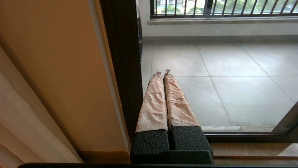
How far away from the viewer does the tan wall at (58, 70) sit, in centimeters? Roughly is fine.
Around 52 centimeters
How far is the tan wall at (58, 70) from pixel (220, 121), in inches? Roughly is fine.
Around 44 inches
